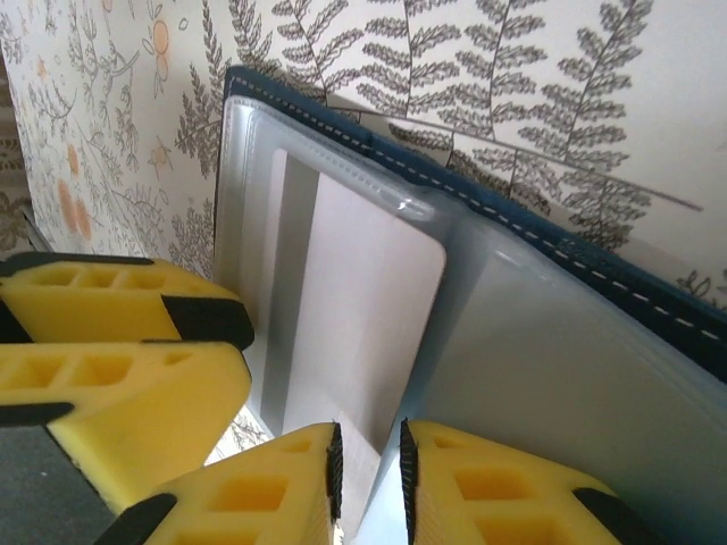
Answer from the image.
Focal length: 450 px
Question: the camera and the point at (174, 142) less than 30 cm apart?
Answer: Yes.

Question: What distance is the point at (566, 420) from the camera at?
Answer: 6.8 cm.

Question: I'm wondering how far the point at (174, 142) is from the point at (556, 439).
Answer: 16.3 cm.

